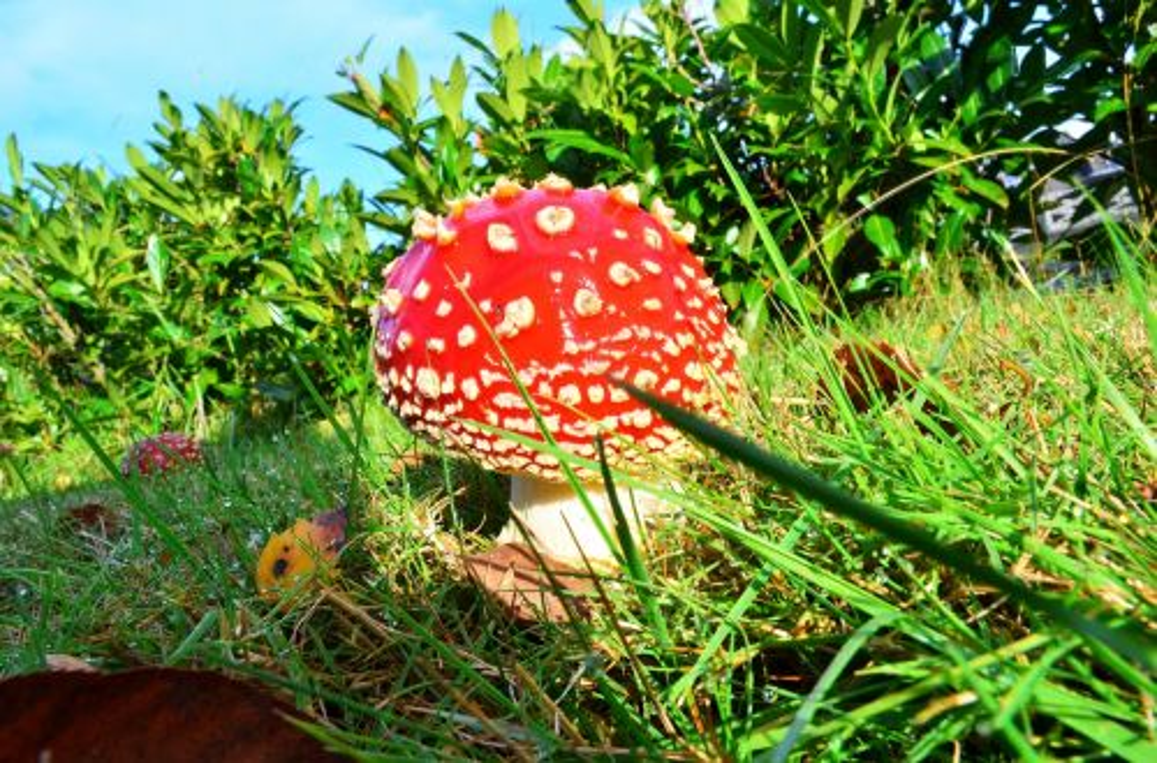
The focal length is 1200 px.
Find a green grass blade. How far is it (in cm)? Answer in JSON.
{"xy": [632, 556], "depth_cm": 24.6}
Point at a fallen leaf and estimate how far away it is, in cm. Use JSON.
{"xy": [531, 583], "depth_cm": 34.6}
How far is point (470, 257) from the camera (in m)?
0.383
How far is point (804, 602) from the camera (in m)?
0.281
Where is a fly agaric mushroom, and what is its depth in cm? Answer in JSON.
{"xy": [554, 343], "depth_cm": 36.9}
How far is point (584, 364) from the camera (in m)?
0.369
